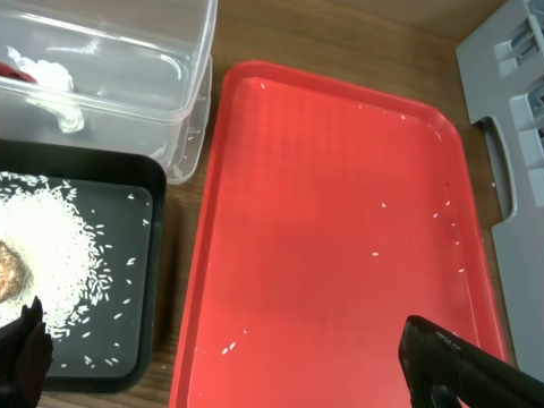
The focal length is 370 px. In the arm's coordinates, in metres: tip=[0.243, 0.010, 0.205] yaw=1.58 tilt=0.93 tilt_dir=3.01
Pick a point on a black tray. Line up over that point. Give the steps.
Black tray: at (109, 175)
Where the gripper would land: (168, 369)
Gap right in the picture ≈ -0.066 m
Gap up in the picture ≈ 0.159 m
Picture right, in the arm's axes = (cos(yaw), sin(yaw)) = (cos(1.58), sin(1.58)) = (-0.009, 1.000)
Picture up, in the arm's axes = (-sin(yaw), cos(yaw)) = (-1.000, -0.009)
Move = gap right × picture right + gap up × picture up = -0.066 × (-0.009, 1.000) + 0.159 × (-1.000, -0.009) = (-0.158, -0.067) m
New position = tip + move = (0.243, 0.010) + (-0.158, -0.067) = (0.085, -0.057) m
Length of the move = √((-0.158)² + (-0.067)²) = 0.172 m
Lined up already (within 0.02 m)? 0.172 ≥ 0.02, so no
